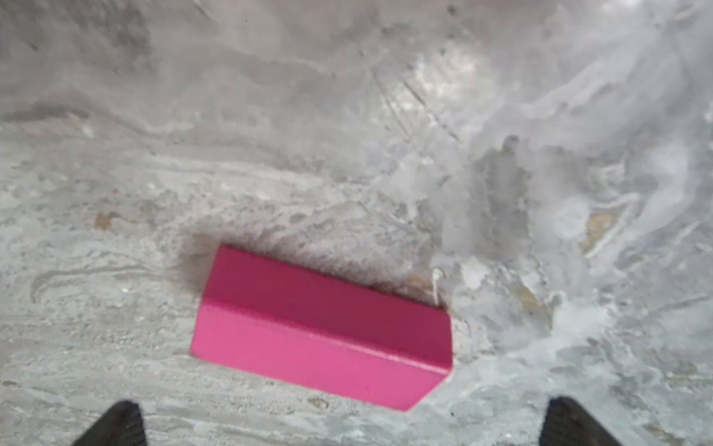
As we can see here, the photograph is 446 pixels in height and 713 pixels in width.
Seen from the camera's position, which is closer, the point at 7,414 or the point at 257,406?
the point at 257,406

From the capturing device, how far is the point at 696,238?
99 mm

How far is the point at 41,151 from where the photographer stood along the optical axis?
98 millimetres

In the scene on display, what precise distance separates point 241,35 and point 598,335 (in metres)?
0.111

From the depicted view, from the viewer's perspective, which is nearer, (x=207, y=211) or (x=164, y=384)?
(x=207, y=211)

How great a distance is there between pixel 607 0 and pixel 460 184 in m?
0.039

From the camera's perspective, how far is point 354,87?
0.260ft

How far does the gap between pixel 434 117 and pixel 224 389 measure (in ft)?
0.443

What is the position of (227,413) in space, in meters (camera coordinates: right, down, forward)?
(-0.050, 0.067, 0.197)

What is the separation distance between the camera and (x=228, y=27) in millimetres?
73

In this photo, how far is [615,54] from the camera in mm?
71

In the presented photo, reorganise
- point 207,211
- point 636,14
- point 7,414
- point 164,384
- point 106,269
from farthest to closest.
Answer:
point 7,414
point 164,384
point 106,269
point 207,211
point 636,14

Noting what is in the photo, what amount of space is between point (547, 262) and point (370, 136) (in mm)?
50

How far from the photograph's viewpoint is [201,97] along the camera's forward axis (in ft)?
0.274

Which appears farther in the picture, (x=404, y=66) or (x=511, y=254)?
(x=511, y=254)

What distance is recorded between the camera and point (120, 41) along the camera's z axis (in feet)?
0.251

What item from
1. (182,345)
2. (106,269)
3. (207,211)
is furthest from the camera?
(182,345)

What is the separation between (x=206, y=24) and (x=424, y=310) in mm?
80

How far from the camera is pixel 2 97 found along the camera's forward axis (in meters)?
0.088

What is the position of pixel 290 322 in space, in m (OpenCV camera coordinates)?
(-0.015, 0.020, 0.111)

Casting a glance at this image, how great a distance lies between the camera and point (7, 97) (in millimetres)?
88

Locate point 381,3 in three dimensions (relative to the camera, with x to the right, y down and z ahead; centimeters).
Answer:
(0.3, -3.0, 6.8)

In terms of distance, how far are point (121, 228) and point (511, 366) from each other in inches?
4.35
